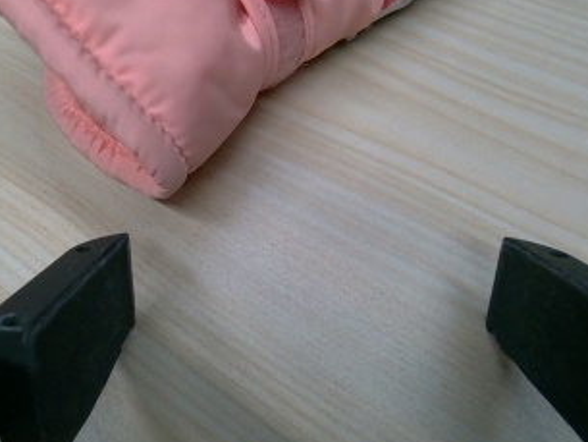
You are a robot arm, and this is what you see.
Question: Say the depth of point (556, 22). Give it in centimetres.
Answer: 16.0 centimetres.

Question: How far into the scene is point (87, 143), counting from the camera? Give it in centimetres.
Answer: 11.4 centimetres.

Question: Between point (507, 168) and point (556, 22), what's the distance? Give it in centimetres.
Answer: 7.4 centimetres.

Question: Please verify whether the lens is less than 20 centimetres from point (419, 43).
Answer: Yes.

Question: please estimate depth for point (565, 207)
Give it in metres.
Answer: 0.122 metres.

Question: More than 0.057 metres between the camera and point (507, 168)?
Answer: Yes.

